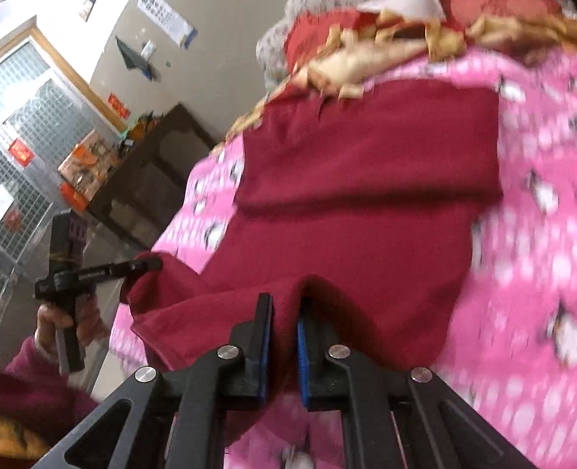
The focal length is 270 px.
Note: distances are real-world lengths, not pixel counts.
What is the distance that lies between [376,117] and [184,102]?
1.885 metres

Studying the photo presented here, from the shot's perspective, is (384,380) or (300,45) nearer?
(384,380)

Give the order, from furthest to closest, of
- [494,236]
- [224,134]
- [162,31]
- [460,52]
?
[224,134] → [162,31] → [460,52] → [494,236]

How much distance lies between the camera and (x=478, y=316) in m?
0.144

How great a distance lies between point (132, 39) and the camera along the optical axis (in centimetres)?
126.5

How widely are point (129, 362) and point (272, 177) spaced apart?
1.274ft

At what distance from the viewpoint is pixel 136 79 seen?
5.223ft

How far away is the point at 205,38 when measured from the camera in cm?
120.8

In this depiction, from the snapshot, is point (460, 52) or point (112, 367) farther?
point (112, 367)

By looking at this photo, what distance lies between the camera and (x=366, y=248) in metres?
0.227

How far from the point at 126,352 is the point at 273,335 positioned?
0.426 metres

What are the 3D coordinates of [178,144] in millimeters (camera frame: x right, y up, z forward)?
(-933, 765, 2039)

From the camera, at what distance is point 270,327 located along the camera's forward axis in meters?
0.091

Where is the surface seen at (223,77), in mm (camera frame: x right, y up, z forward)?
(-405, 984, 1432)

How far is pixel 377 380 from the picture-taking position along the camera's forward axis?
2.47 inches

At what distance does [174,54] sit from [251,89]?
23.99 inches

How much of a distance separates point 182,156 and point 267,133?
6.736ft

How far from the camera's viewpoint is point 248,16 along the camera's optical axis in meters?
1.035

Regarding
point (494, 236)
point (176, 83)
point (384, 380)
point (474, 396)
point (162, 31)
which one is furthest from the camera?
point (176, 83)

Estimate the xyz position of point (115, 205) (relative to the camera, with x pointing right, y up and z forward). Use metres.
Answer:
(-1.451, 0.241, 1.888)

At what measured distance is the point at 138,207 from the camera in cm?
146.9

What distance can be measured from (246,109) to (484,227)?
1.694 metres

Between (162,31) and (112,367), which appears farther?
(112,367)
